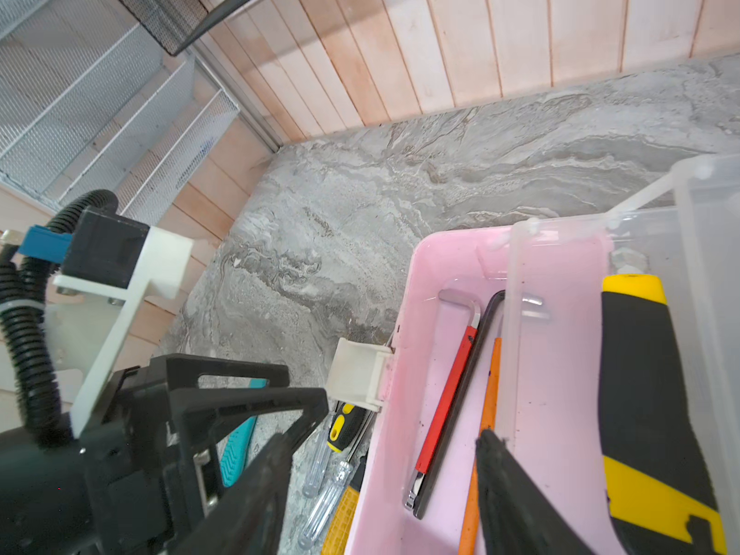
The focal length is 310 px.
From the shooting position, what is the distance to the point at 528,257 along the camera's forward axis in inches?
8.86

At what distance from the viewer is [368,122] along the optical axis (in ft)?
2.086

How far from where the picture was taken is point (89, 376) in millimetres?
135

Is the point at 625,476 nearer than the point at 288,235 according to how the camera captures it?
Yes

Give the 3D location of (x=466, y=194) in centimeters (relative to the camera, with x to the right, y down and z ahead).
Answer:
(12.4, -10.0, 39.5)

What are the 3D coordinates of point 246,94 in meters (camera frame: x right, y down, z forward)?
(-0.283, -0.394, 0.713)

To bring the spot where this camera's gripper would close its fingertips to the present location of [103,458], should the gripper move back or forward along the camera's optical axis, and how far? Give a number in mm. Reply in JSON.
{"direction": "forward", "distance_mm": 24}

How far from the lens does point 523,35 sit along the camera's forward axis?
1.324 ft

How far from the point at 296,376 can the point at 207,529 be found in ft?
1.139

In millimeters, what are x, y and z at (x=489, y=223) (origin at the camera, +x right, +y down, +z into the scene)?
(139, -59, 357)

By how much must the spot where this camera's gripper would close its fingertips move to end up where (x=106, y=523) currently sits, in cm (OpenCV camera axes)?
(-9.8, 3.6, 2.3)

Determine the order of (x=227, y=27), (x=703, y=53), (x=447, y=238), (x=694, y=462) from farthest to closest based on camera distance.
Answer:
(x=227, y=27), (x=703, y=53), (x=447, y=238), (x=694, y=462)

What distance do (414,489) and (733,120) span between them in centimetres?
42.2

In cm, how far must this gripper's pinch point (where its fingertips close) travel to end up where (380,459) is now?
15.8

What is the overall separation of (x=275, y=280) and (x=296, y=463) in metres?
0.265

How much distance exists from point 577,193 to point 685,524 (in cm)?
27.7

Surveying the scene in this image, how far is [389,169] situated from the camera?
1.641 ft

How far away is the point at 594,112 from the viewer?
35.4 cm

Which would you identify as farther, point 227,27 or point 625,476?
point 227,27

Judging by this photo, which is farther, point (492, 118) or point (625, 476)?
point (492, 118)

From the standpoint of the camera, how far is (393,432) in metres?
0.248

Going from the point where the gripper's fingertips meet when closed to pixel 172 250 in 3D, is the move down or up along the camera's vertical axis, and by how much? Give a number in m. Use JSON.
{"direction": "up", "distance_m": 0.062}

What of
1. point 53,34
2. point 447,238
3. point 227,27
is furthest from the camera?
point 227,27

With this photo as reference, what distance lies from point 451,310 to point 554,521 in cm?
27.0

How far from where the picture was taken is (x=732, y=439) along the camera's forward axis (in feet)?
0.354

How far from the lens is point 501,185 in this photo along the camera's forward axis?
37.3cm

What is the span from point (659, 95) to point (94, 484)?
52.7cm
